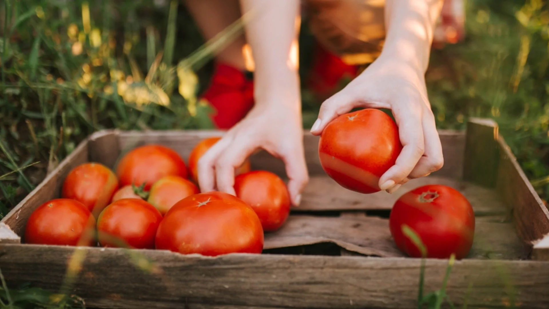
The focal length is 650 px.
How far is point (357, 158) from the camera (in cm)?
57.1
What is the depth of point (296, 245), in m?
0.67
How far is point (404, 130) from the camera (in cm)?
56.9
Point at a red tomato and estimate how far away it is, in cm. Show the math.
Pixel: (211, 226)
Edge pixels: (158, 227), (260, 226)
Span in pixels = √((260 − 158)² + (227 − 226)²) = 102 px
Real span ≈ 9.3 cm
Depth = focal length × real span / span in pixels = 650 × 9.3 / 102 = 59.3 cm
